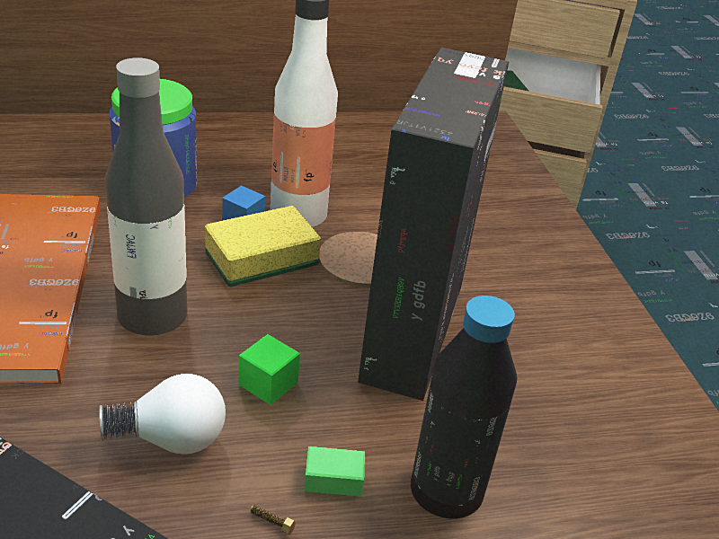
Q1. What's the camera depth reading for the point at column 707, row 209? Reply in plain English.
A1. I'd say 220.6 centimetres.

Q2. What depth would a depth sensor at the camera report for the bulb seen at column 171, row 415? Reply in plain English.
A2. Roughly 60.7 centimetres from the viewpoint.

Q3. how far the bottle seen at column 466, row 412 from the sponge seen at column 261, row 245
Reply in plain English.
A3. 31.5 centimetres

